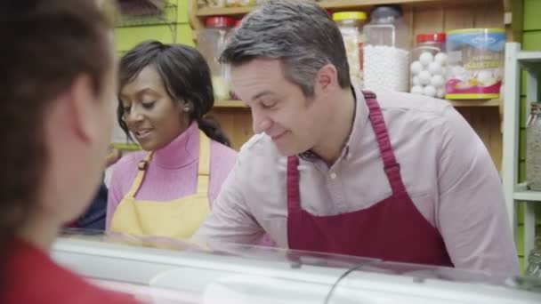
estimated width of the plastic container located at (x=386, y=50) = 0.14 meters
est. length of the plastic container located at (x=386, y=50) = 0.25 meters
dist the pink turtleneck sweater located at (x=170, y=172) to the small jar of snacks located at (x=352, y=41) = 0.79 meters
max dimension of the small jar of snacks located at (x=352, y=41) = 0.23 meters
